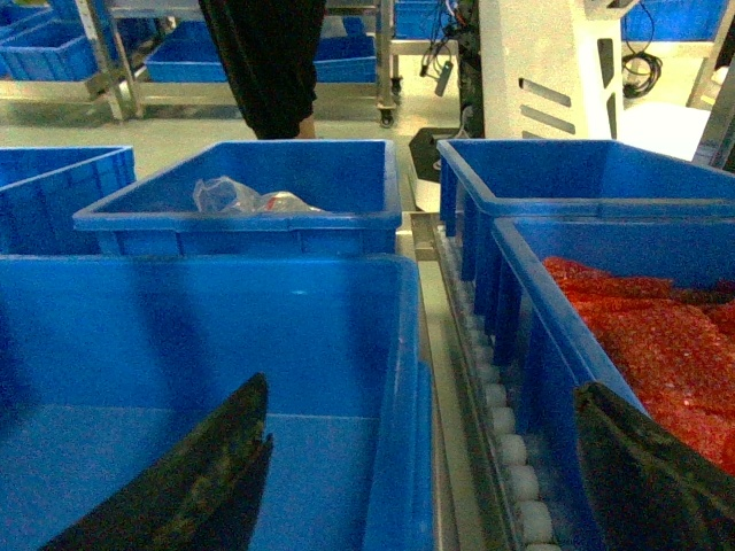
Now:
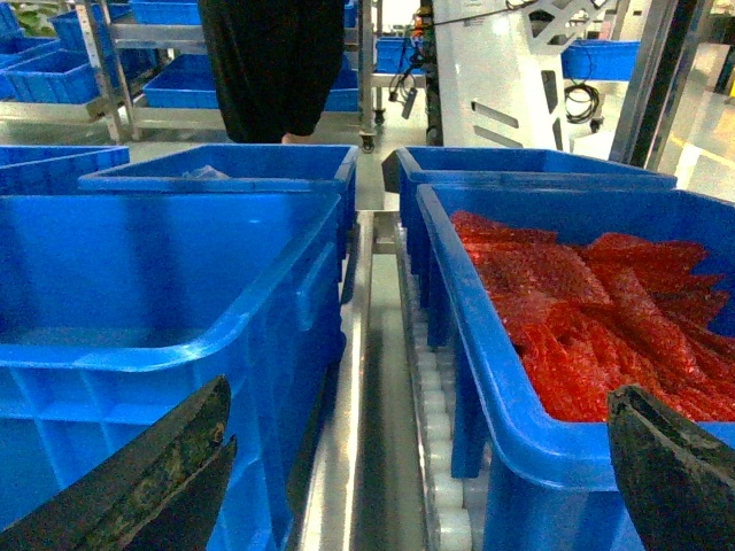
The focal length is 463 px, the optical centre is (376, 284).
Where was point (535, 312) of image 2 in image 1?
[697, 442]
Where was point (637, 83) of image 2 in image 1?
out of view
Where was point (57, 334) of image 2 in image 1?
[60, 418]
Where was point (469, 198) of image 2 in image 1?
[560, 236]
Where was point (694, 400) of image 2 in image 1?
out of view
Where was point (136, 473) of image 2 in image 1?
on the gripper
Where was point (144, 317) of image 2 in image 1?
[164, 396]
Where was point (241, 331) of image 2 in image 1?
out of view
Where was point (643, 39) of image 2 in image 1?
out of view
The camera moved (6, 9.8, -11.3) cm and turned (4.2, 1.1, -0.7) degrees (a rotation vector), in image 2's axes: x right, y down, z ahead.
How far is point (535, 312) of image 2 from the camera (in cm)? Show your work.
In image 1: (697, 442)
Lens distortion: small
Without the rotation = (697, 442) rotated by (-4.2, -1.1, 0.7) degrees = (691, 483)
Parallax in y = 483 - 312 = 171 px
Pixels from centre = 483 - 284 = 199 px
Depth = (focal length * move down - pixels from centre * move ahead) / parallax = (463 * 9.8 - 199 * (-11.3)) / 171 = (4537.4 - (-2248.7)) / 171 = 6786.1 / 171 = 39.7 cm
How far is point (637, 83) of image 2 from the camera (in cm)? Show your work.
In image 1: out of view, so can't triangulate
Depth ≈ 78.1 cm
